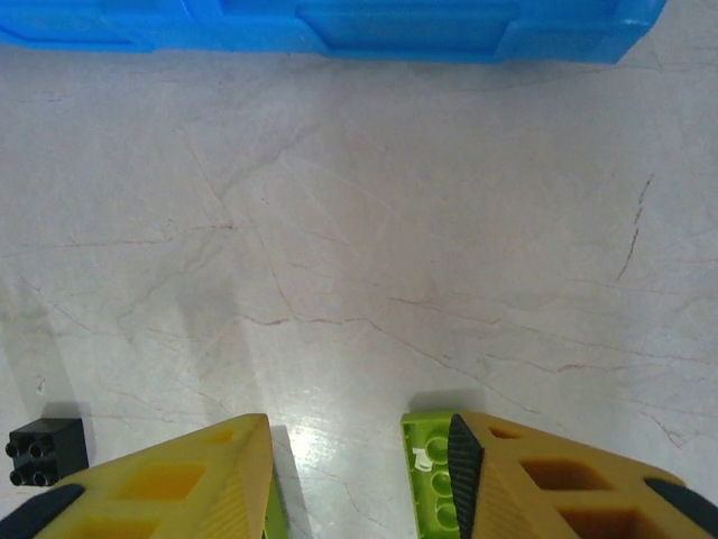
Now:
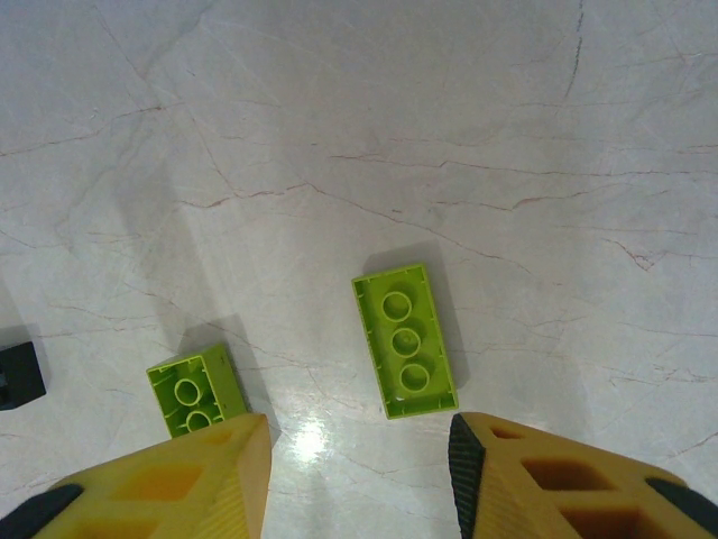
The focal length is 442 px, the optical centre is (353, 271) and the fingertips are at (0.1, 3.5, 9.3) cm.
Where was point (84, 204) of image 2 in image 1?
[148, 302]
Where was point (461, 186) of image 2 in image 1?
[511, 344]
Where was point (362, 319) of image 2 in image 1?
[406, 458]
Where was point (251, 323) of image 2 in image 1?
[297, 436]
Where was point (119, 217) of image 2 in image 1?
[180, 319]
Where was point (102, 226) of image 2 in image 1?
[163, 325]
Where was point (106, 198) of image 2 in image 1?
[169, 300]
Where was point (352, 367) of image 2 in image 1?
[389, 491]
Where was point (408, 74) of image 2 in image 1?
[472, 236]
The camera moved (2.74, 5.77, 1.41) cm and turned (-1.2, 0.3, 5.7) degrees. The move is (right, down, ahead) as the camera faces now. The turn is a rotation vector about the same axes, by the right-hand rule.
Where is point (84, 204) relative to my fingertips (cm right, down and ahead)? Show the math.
Same point in image 1: (148, 302)
Lens distortion: small
Corrected for the turn = (148, 302) rotated by (1.2, -0.3, -5.7) degrees = (149, 313)
Shift in y = 313 - 204 = 109 px
Pixels from centre = 313 - 271 = 42 px
Depth = (focal length × move down - pixels from centre × move ahead) / shift = (442 × 5.77 - 42 × 1.41) / 109 = (2550.34 - 59.22) / 109 = 2491.12 / 109 = 22.9 cm
Right of the camera = (x - centre x) × depth / focal length = (84 - 353) × 22.9 / 442 = -13.9 cm
Down from the camera = (y - centre y) × depth / focal length = (204 - 271) × 22.9 / 442 = -3.5 cm
Offset = (right, down, depth) - fingertips = (-13.9, -3.5, 22.9) - (0.1, 3.5, 9.3) = (-14.0, -7.0, 13.6) cm
Would closing now pinch that exact spot? no
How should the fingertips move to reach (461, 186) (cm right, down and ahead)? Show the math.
Same point in image 1: (511, 344)
Lens distortion: small
Corrected for the turn = (511, 344) rotated by (1.2, -0.3, -5.7) degrees = (514, 319)
Shift in y = 319 - 186 = 133 px
Pixels from centre = 319 - 271 = 48 px
Depth = (focal length × move down - pixels from centre × move ahead) / shift = (442 × 5.77 - 48 × 1.41) / 133 = (2550.34 - 67.68) / 133 = 2482.66 / 133 = 18.7 cm
Right of the camera = (x - centre x) × depth / focal length = (461 - 353) × 18.7 / 442 = 4.6 cm
Down from the camera = (y - centre y) × depth / focal length = (186 - 271) × 18.7 / 442 = -3.6 cm
Offset = (right, down, depth) - fingertips = (4.6, -3.6, 18.7) - (0.1, 3.5, 9.3) = (4.5, -7.1, 9.4) cm
Would closing now pinch that exact spot? no
